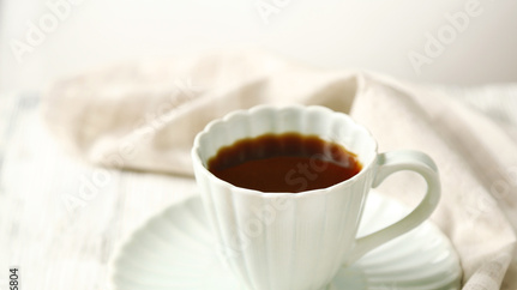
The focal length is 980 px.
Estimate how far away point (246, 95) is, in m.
0.549
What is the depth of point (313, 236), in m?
0.411
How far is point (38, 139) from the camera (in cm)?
56.4
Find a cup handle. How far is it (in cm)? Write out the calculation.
Location: (416, 213)
Opposite edges: (350, 264), (425, 153)
Size in the image = sqrt((425 - 350)^2 + (264 - 153)^2) = 134 px
True size: about 5.8 cm
Depth = focal length * true size / size in the image = 980 * 5.8 / 134 = 42.4 cm
